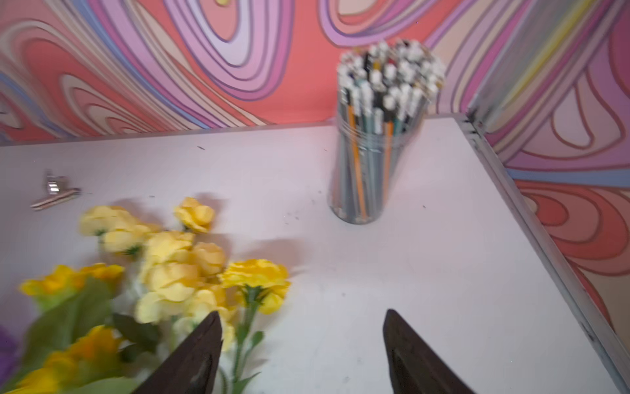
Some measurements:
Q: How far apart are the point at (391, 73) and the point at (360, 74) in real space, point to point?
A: 0.9 inches.
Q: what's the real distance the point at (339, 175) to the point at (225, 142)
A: 9.7 inches.
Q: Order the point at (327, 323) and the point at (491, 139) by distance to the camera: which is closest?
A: The point at (327, 323).
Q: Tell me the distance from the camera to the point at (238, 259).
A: 11.3 inches.
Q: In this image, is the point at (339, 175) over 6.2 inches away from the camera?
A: Yes.
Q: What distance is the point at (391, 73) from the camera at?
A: 6.6 inches.
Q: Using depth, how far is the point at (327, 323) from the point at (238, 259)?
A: 5.2 inches.
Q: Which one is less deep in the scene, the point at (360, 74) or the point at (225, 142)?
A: The point at (360, 74).
